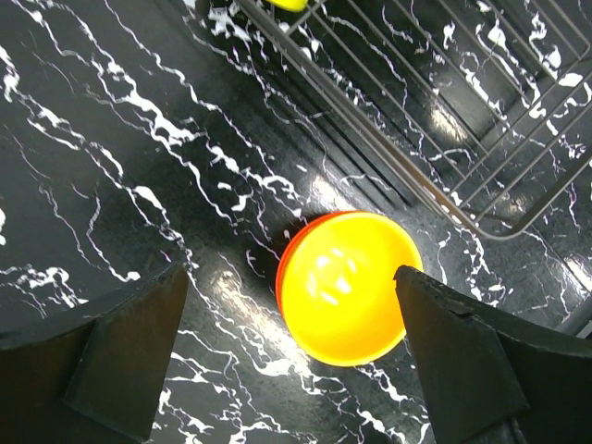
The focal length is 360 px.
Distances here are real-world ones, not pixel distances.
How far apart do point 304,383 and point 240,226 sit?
156mm

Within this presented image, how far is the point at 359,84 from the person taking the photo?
1.053ft

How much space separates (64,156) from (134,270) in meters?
0.110

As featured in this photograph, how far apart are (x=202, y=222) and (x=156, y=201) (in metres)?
0.042

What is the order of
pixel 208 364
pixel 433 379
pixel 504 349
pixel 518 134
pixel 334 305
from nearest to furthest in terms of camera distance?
pixel 504 349
pixel 433 379
pixel 334 305
pixel 208 364
pixel 518 134

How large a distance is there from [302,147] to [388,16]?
14.2cm

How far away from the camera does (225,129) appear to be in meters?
0.310

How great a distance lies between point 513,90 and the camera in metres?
0.338

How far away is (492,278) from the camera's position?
1.137 feet

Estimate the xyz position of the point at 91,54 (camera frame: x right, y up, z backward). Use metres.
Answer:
(-0.170, 0.141, -0.294)

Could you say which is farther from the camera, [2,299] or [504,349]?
[2,299]

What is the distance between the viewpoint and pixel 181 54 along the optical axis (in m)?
0.302

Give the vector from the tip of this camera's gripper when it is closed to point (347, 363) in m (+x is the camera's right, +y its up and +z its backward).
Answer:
(0.038, -0.081, -0.110)

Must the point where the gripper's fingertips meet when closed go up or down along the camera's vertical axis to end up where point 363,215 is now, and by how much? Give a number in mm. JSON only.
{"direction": "up", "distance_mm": 26}

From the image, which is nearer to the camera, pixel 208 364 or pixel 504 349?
pixel 504 349

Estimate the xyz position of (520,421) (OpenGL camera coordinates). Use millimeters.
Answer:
(44, -39, -71)

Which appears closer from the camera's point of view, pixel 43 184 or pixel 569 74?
pixel 43 184

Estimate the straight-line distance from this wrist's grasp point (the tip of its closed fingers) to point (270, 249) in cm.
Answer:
17.3

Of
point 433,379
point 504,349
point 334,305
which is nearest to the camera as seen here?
point 504,349

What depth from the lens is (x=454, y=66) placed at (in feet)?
1.079

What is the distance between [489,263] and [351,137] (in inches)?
7.11

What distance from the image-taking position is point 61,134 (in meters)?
0.295

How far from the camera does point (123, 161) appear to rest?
0.990 ft

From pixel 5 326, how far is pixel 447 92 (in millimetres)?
436

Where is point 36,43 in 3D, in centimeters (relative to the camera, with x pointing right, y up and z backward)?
(-21.1, 14.8, -28.9)

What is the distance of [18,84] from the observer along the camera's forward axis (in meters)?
0.289

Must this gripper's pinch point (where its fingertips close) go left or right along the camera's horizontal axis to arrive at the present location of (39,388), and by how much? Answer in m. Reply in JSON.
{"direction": "left", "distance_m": 0.043}
